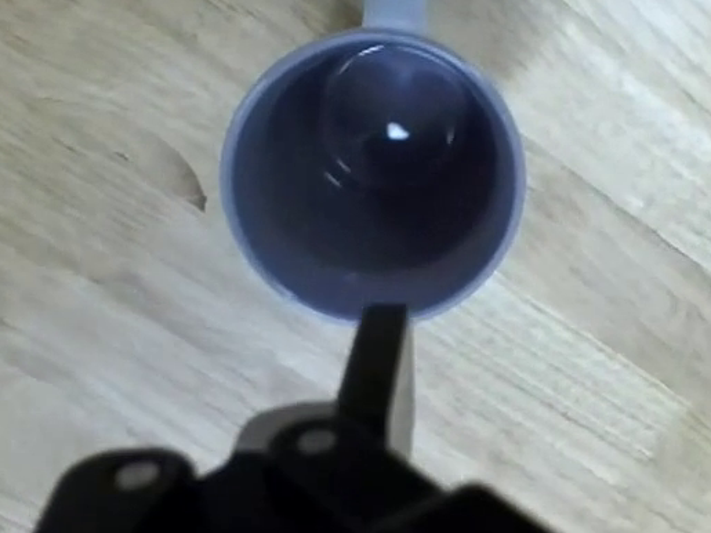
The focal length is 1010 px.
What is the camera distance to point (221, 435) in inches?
17.90

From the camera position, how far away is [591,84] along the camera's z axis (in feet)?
1.290

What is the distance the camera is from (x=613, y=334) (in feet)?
1.395

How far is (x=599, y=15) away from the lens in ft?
1.262

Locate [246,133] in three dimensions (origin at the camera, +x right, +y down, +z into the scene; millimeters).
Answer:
(-30, -38, 290)

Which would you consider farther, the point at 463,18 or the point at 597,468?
the point at 597,468

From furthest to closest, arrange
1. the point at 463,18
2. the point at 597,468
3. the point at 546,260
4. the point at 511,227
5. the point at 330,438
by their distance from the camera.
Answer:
the point at 597,468, the point at 546,260, the point at 463,18, the point at 511,227, the point at 330,438

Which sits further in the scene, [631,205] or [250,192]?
[631,205]

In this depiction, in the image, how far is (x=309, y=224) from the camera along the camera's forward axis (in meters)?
0.341

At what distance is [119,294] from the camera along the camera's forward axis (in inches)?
17.22

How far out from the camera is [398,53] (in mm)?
394

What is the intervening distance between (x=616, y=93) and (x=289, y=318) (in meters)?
0.165

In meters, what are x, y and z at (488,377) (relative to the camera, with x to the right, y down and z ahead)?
(0.058, 0.048, 0.436)

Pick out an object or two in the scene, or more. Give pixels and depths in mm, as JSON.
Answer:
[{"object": "mug", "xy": [373, 178], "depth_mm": 409}]

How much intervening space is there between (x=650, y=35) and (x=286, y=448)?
31.7 centimetres

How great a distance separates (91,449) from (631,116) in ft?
0.887

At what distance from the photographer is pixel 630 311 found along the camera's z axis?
0.421m

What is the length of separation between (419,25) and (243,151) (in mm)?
62
